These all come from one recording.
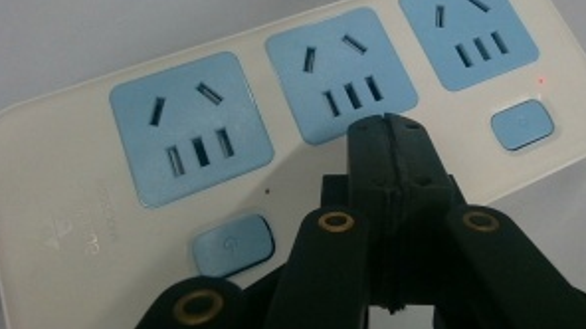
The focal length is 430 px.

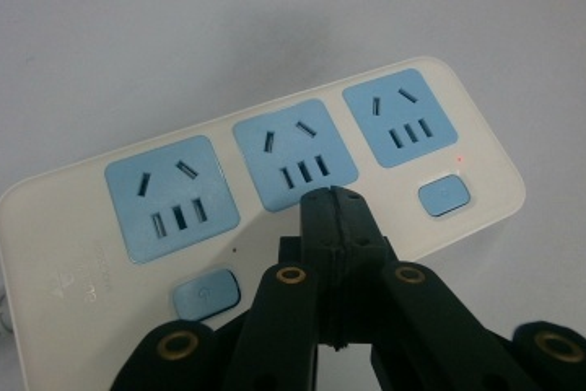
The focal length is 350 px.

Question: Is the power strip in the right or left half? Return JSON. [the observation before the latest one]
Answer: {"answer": "left"}

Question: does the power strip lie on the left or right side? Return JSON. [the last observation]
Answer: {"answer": "left"}

